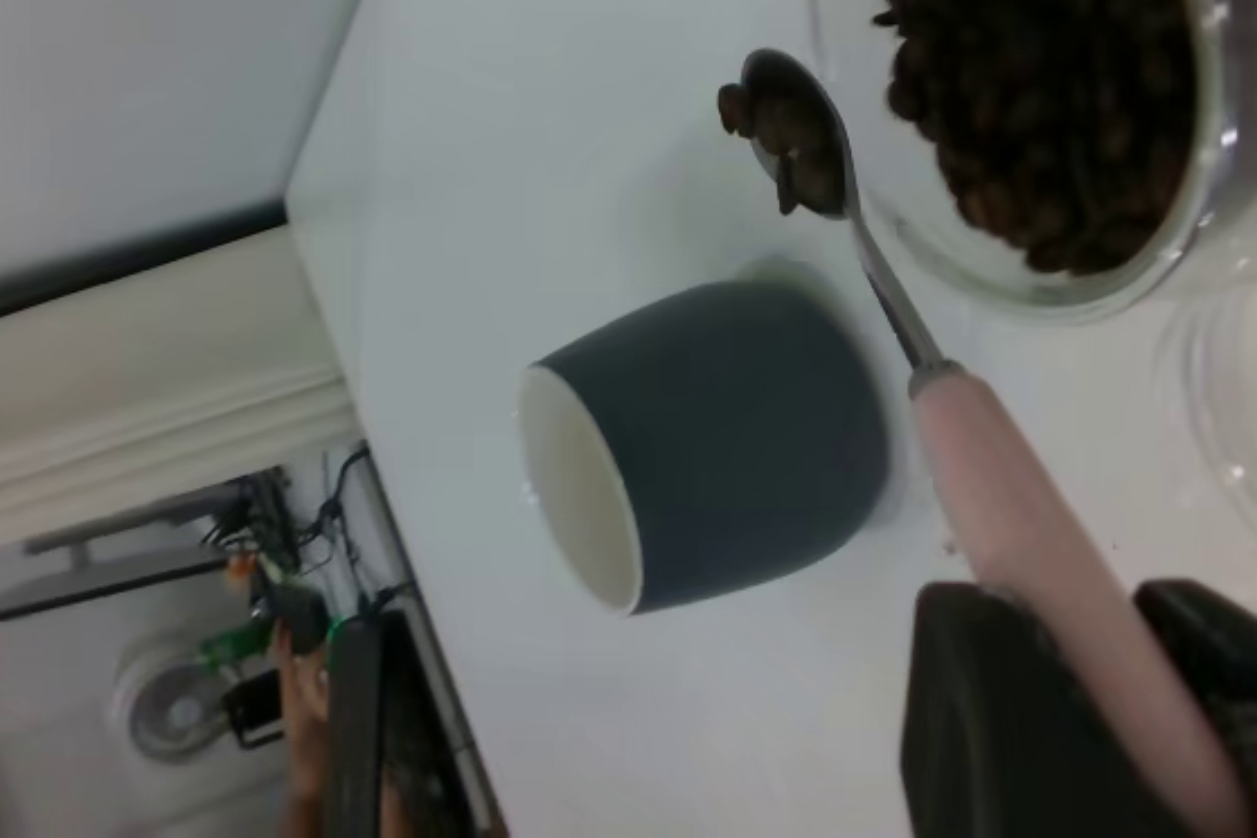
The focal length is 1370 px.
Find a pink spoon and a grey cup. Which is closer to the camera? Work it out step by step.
Pink spoon: at (1023, 514), depth ≈ 12.2 cm
Grey cup: at (740, 431), depth ≈ 37.7 cm
Depths: 12.2 < 37.7
Answer: pink spoon
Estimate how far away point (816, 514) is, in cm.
38.9
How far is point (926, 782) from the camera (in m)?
0.123
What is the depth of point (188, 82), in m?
0.759
